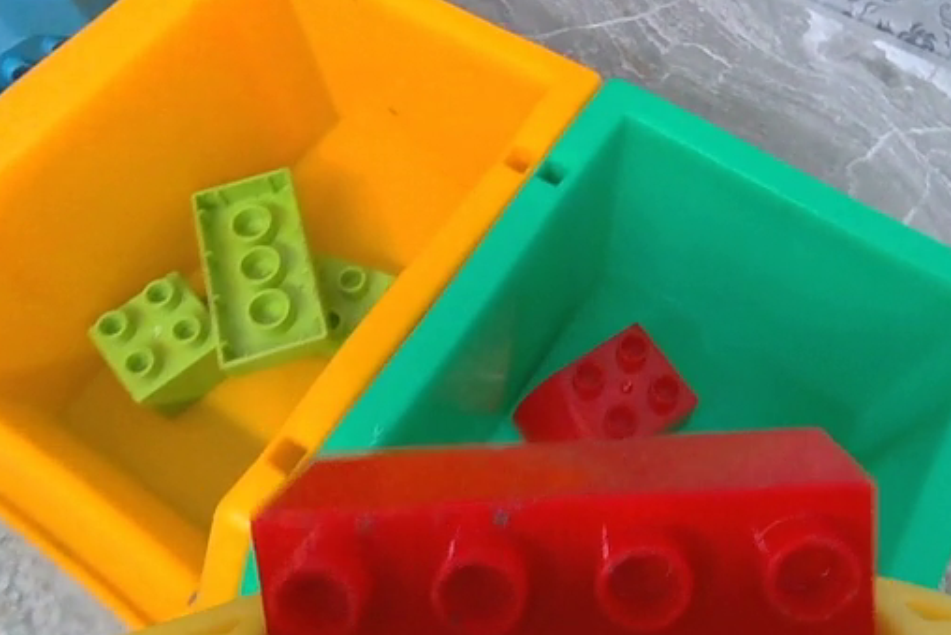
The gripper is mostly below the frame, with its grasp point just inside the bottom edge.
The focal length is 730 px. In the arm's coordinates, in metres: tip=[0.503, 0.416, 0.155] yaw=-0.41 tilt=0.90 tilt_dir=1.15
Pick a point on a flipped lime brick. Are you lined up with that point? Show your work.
Flipped lime brick: pixel (352, 289)
Where the gripper would land, going straight down: (574, 618)
Offset right in the picture ≈ -0.068 m
Offset up in the picture ≈ 0.112 m
Picture right, in the arm's axes = (cos(yaw), sin(yaw)) = (cos(-0.41), sin(-0.41)) = (0.917, -0.399)
Picture up, in the arm's axes = (-sin(yaw), cos(yaw)) = (0.399, 0.917)
Move = offset right × picture right + offset up × picture up = -0.068 × (0.917, -0.399) + 0.112 × (0.399, 0.917) = (-0.018, 0.130) m
Target = tip + move = (0.503, 0.416) + (-0.018, 0.130) = (0.485, 0.546) m
Distance to move = √((-0.018)² + 0.130²) = 0.131 m
Lined up (within 0.02 m)? 0.131 ≥ 0.02, so no
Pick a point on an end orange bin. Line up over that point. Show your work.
End orange bin: pixel (266, 51)
Where the gripper would land, going straight down: (574, 618)
Offset right in the picture ≈ -0.093 m
Offset up in the picture ≈ 0.177 m
Picture right, in the arm's axes = (cos(yaw), sin(yaw)) = (cos(-0.41), sin(-0.41)) = (0.917, -0.399)
Picture up, in the arm's axes = (-sin(yaw), cos(yaw)) = (0.399, 0.917)
Move = offset right × picture right + offset up × picture up = -0.093 × (0.917, -0.399) + 0.177 × (0.399, 0.917) = (-0.015, 0.199) m
Target = tip + move = (0.503, 0.416) + (-0.015, 0.199) = (0.488, 0.615) m
Distance to move = √((-0.015)² + 0.199²) = 0.200 m
Already lined up (within 0.02 m)? 0.200 ≥ 0.02, so no
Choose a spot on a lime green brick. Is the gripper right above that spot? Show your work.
Lime green brick: pixel (261, 280)
Where the gripper would land, going straight down: (574, 618)
Offset right in the picture ≈ -0.093 m
Offset up in the picture ≈ 0.108 m
Picture right, in the arm's axes = (cos(yaw), sin(yaw)) = (cos(-0.41), sin(-0.41)) = (0.917, -0.399)
Picture up, in the arm's axes = (-sin(yaw), cos(yaw)) = (0.399, 0.917)
Move = offset right × picture right + offset up × picture up = -0.093 × (0.917, -0.399) + 0.108 × (0.399, 0.917) = (-0.042, 0.136) m
Target = tip + move = (0.503, 0.416) + (-0.042, 0.136) = (0.461, 0.552) m
Distance to move = √((-0.042)² + 0.136²) = 0.142 m
Lined up (within 0.02 m)? 0.142 ≥ 0.02, so no
